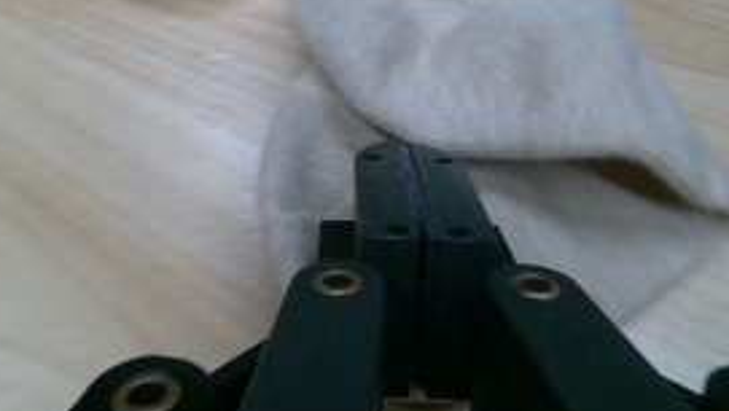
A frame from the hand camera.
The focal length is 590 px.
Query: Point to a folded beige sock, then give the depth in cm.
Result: [485, 52], 12cm
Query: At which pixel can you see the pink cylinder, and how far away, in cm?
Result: This image doesn't seem to have a pink cylinder in it.
